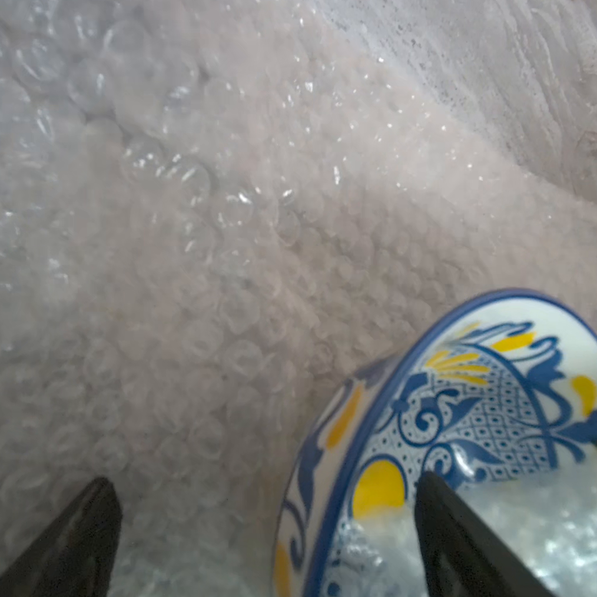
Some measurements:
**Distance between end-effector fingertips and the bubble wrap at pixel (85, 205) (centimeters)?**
8.1 cm

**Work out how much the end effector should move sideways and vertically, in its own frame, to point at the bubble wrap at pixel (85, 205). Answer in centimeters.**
4.7 cm to the left, 5.5 cm up

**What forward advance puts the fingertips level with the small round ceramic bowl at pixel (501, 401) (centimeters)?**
3.2 cm

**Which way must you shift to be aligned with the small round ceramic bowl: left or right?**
right

